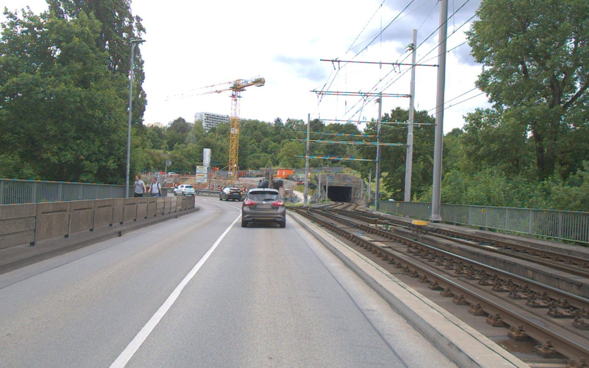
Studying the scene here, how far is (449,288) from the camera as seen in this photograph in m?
9.23

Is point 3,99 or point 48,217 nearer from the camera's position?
point 48,217

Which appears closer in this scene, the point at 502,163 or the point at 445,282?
the point at 445,282

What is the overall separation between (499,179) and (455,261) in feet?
124

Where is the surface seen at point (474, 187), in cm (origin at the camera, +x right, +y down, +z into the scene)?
(1387, 30, 4675)

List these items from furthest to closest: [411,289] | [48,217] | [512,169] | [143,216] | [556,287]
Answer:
[512,169], [143,216], [48,217], [556,287], [411,289]

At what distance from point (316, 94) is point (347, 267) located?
32038 mm

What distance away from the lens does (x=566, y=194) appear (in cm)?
4117

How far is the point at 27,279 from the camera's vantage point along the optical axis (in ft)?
30.5

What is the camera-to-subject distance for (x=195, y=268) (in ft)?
36.3

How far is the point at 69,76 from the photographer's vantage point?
29298 mm

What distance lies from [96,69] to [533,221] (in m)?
24.2

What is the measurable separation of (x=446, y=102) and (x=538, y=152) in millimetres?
27838

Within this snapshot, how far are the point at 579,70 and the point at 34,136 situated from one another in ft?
161

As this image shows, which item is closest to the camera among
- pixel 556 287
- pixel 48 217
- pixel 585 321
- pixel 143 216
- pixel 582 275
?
pixel 585 321

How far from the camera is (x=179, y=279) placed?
31.7 feet

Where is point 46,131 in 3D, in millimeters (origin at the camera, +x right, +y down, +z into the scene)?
(-12462, -2519, 29862)

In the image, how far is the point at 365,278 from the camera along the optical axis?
10.3m

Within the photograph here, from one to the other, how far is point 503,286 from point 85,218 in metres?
10.3

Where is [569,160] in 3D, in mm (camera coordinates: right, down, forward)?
(26791, -2165, 59482)

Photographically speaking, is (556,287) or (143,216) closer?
(556,287)

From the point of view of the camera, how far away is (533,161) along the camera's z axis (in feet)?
194

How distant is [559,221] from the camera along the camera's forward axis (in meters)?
19.8
